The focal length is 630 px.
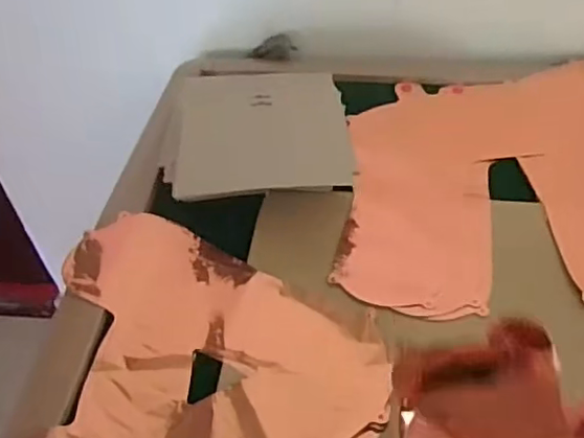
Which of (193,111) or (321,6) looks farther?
(321,6)

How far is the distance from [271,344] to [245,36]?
1.797ft

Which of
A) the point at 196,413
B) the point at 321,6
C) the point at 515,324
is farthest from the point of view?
the point at 321,6

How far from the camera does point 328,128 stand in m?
0.789

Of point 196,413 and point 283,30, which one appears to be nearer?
point 196,413

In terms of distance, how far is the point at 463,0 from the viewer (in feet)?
2.895

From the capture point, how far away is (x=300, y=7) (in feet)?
3.120

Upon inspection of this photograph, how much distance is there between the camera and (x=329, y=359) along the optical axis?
602 mm

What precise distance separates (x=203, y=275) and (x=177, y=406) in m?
0.165

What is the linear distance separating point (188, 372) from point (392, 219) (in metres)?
0.291

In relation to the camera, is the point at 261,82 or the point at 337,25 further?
the point at 337,25

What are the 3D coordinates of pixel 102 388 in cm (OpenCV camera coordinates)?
(-18.4, 16.4, 59.9)

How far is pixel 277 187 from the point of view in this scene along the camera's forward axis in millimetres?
762

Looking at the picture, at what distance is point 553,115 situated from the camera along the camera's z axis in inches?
33.50

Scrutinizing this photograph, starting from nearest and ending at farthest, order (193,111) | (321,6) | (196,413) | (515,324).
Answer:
(515,324) → (196,413) → (193,111) → (321,6)

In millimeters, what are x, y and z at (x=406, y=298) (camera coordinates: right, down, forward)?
(119, 83, 644)

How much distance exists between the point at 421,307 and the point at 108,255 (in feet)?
1.163

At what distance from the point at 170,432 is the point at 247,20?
2.144 ft

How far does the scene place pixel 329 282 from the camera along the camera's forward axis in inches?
26.43

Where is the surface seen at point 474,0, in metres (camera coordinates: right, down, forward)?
(0.244, -0.288, 0.879)

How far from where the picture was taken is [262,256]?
2.310 ft

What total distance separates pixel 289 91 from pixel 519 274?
13.84 inches

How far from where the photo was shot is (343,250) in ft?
2.320
